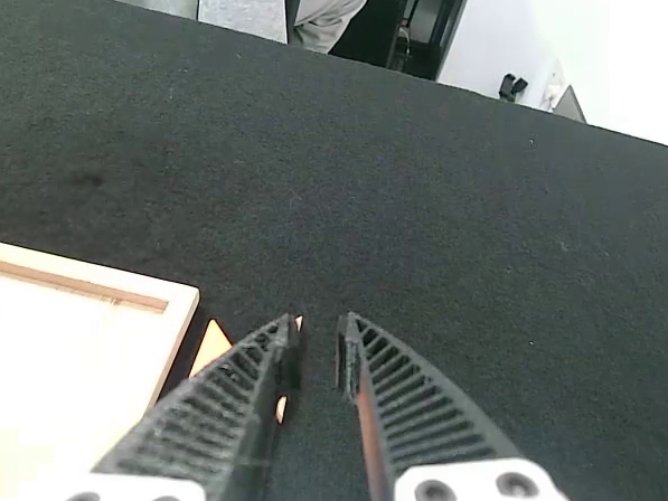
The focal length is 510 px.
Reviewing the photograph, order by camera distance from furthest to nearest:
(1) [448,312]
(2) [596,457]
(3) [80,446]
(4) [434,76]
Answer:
(4) [434,76] > (1) [448,312] > (2) [596,457] > (3) [80,446]

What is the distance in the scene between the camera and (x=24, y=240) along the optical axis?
23.7 cm

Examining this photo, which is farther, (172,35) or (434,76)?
(434,76)

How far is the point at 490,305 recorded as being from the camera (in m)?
0.251

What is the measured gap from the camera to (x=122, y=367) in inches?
7.99

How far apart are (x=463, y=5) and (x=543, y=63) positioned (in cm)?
16.4

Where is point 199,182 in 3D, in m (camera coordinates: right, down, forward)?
(-0.073, -0.037, 0.275)

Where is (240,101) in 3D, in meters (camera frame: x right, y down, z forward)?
(-0.060, -0.096, 0.326)

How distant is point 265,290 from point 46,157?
14.3cm

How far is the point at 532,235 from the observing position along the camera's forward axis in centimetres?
28.7

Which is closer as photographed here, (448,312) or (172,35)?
(448,312)

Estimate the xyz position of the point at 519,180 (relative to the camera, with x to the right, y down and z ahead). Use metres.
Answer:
(0.116, -0.044, 0.317)

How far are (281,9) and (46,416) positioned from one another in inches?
22.15

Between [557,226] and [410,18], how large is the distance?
71.9cm

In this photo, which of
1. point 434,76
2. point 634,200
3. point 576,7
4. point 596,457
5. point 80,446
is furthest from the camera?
point 434,76

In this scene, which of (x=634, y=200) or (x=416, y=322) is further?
(x=634, y=200)

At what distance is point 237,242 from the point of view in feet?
0.831

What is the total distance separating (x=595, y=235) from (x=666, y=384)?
0.091m

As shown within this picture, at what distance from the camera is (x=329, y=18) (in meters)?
0.720

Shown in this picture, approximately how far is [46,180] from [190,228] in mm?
80

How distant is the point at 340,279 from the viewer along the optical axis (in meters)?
0.248

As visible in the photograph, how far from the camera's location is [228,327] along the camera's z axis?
22.4cm

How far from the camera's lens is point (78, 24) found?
35.5 centimetres
